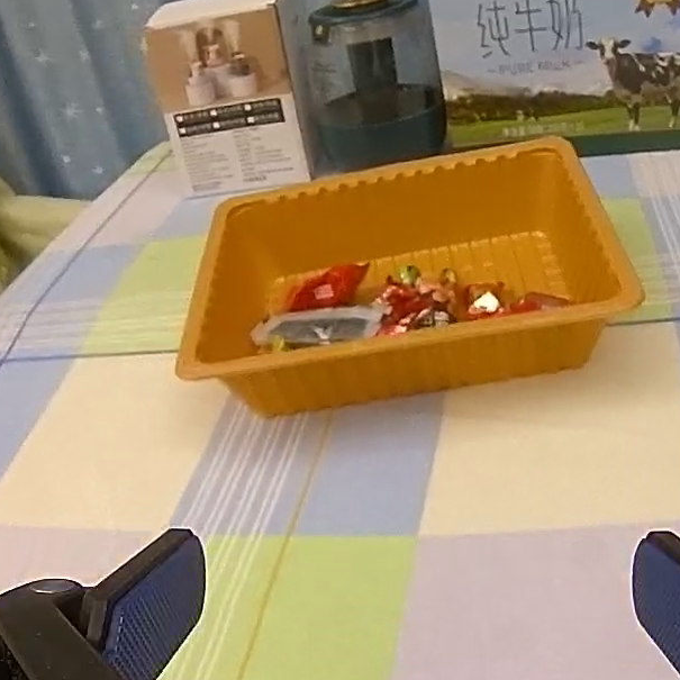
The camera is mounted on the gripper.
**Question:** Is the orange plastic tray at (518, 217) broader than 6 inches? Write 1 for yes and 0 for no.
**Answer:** 1

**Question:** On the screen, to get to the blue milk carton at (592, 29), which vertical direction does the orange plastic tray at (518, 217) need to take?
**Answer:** up

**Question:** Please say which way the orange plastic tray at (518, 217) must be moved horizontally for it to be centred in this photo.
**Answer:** left

